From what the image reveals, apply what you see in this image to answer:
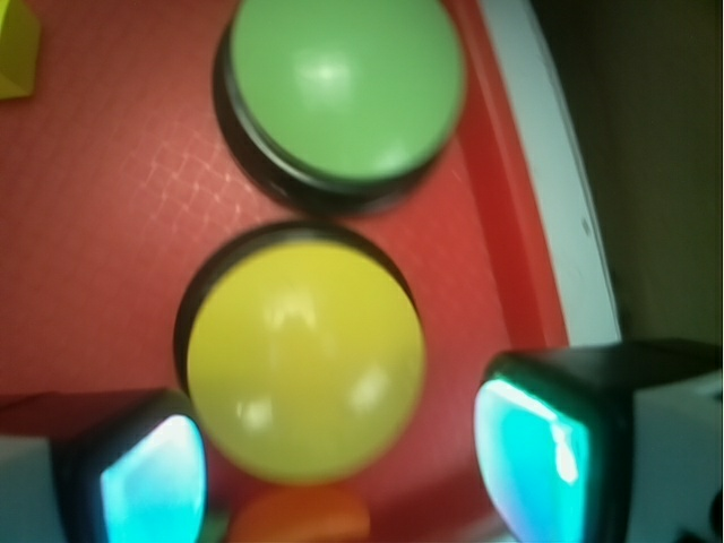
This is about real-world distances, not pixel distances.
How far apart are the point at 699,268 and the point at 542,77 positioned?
0.105 metres

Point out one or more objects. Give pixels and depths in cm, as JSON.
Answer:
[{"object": "green button", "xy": [345, 92], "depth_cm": 10.6}]

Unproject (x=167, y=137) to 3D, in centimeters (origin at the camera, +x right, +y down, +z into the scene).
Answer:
(-6.4, -5.1, 13.3)

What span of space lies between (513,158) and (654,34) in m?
0.081

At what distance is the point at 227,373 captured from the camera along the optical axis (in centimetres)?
10.4

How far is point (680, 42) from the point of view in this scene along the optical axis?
0.121m

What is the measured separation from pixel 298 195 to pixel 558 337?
4.50 inches

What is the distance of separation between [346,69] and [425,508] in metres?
0.169

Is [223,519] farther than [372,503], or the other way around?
[372,503]

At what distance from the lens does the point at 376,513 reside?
0.503 ft

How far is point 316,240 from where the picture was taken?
11.4 centimetres

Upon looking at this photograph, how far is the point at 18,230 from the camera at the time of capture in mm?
124

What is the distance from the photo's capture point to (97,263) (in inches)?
5.11

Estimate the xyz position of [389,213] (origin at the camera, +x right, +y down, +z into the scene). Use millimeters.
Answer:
(18, -25, 146)

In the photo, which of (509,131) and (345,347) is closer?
(345,347)

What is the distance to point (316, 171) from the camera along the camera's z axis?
10.9 cm

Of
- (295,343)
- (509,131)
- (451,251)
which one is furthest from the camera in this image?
(451,251)

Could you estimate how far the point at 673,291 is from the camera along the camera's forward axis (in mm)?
154
